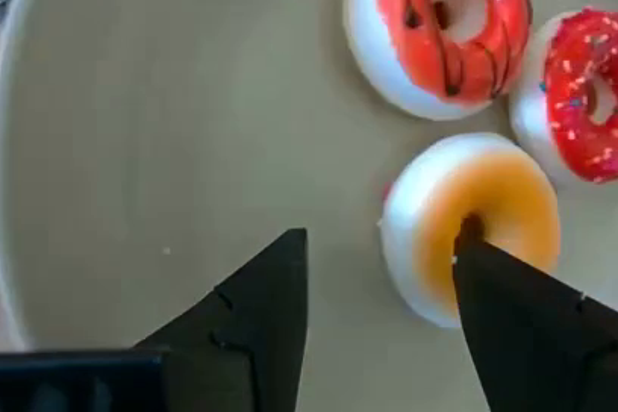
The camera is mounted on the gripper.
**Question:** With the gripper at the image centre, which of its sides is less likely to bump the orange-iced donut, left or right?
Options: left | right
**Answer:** left

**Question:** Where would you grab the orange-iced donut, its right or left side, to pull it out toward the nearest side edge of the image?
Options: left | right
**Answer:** right

